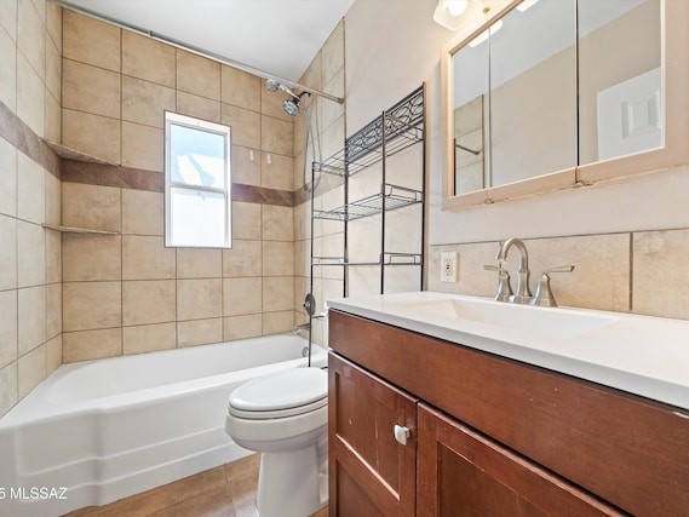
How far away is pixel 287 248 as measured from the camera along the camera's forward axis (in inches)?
99.9

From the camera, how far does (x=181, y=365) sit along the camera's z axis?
6.65 ft

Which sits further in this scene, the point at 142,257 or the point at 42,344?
the point at 142,257

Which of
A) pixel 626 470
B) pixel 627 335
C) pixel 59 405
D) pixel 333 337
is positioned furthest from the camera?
pixel 59 405

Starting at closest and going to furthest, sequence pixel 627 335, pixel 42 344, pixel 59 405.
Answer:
pixel 627 335 → pixel 59 405 → pixel 42 344

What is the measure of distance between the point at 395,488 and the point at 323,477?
0.77m

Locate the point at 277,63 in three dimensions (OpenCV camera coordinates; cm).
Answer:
(-52, -153, 222)

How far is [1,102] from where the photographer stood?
120 cm

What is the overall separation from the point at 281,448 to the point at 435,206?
1120mm

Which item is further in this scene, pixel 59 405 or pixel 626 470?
pixel 59 405

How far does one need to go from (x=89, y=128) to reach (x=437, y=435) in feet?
8.17

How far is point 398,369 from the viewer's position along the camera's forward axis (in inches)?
24.7

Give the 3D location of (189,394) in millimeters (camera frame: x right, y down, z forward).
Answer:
(-750, 658, 1382)

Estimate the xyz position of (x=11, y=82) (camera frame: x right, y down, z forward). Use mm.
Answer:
(-1471, -777, 1273)

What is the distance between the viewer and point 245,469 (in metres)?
1.42

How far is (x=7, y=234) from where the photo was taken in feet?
3.99

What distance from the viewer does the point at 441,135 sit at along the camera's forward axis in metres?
1.10

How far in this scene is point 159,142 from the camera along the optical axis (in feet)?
6.66

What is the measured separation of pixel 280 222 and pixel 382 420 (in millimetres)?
2064

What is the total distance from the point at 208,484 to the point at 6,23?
222 cm

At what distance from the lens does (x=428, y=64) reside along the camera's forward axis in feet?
3.85

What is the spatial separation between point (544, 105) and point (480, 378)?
0.80 metres

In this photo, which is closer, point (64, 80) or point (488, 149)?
point (488, 149)
